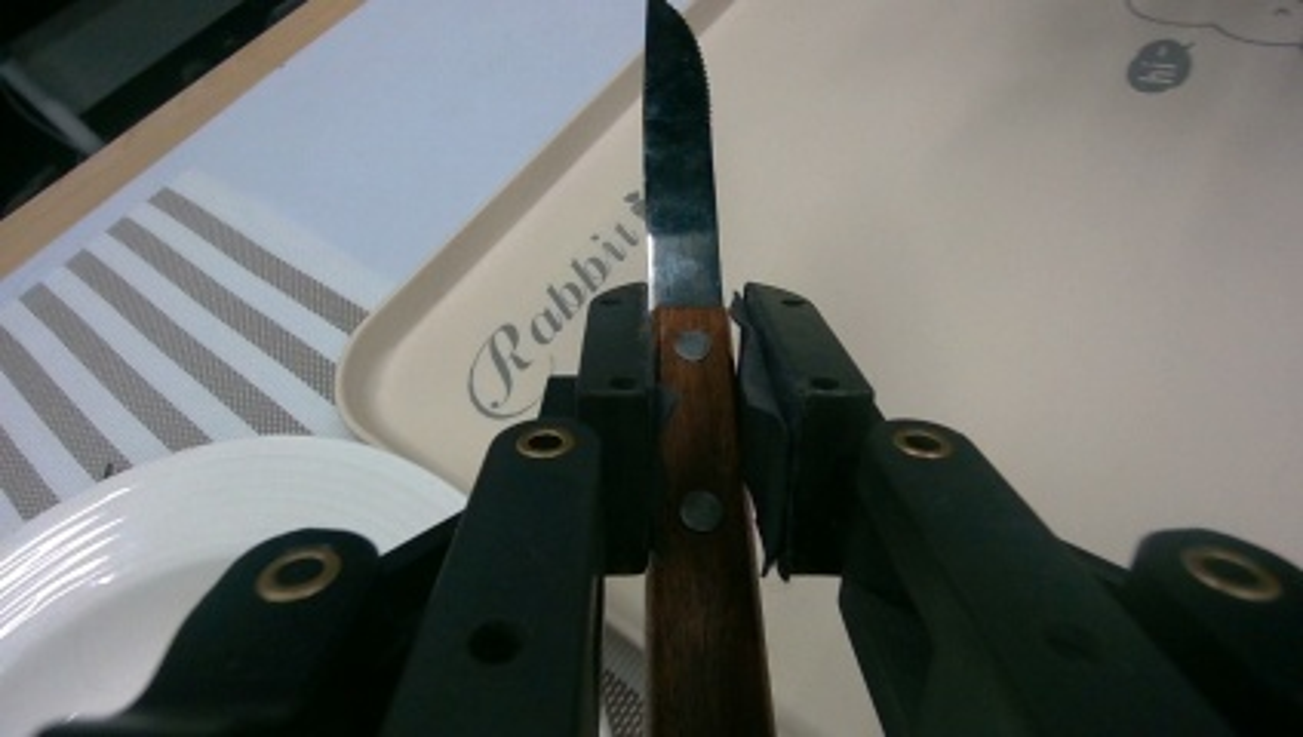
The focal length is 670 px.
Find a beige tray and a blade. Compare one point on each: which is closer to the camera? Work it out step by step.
Beige tray: pixel (1024, 219), depth ≈ 21.2 cm
Blade: pixel (677, 161), depth ≈ 12.5 cm
Comparison: 12.5 < 21.2
Closer: blade
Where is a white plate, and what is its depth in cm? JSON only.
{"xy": [115, 560], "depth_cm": 17.5}
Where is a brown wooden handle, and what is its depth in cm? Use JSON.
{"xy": [708, 683], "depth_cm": 8.0}
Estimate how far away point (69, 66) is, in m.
1.277
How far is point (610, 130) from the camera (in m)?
0.277
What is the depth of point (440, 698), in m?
0.047
